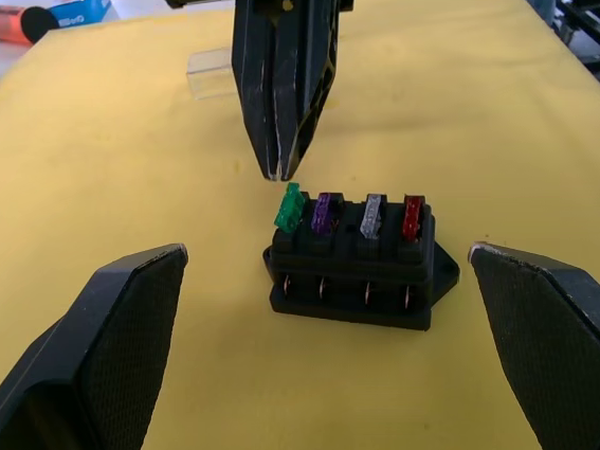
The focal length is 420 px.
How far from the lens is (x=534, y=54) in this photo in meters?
0.29

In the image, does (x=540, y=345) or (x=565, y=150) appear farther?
(x=565, y=150)

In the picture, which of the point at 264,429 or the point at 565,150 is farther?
the point at 565,150

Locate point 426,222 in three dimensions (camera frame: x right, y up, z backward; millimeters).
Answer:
(46, 1, -156)

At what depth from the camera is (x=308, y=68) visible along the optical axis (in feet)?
0.44

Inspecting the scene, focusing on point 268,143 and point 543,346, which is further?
point 268,143

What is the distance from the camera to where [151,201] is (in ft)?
0.79

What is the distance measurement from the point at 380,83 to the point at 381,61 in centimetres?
3.3

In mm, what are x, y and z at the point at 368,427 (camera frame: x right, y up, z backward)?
(22, -65, -136)

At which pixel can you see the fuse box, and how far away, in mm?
(355, 272), 151 mm

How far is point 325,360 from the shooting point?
0.510 feet

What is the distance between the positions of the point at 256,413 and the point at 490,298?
9.0 centimetres

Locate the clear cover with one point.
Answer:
(211, 74)

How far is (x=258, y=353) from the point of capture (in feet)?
0.53

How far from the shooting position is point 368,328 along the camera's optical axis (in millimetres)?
162

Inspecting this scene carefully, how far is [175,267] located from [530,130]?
21.6cm

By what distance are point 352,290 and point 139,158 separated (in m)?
0.18

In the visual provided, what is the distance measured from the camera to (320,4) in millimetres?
134

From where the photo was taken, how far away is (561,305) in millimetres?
71
